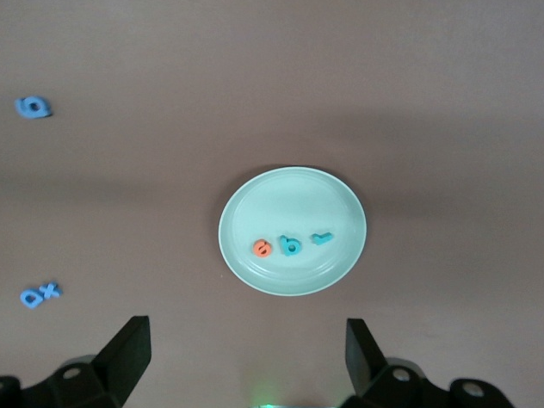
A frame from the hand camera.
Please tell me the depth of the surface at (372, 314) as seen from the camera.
53.9 centimeters

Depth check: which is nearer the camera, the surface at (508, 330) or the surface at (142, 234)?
the surface at (142, 234)

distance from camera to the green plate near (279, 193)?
44.3 centimeters

